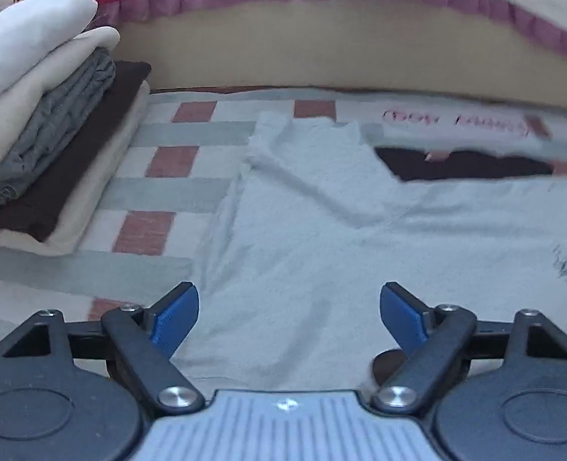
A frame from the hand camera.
[request] Could you work out the distance between the pale grey garment at (321,222) and the surface at (112,111)? Report lengths in mm.
[reply] I get 327 mm.
[request] Would the checked cloth at (180,157) be more than 900 mm from the camera in this shot?
[reply] no
[request] distance from camera to the pale grey garment at (321,222)? Report lengths in mm.
[reply] It's roughly 446 mm from the lens.
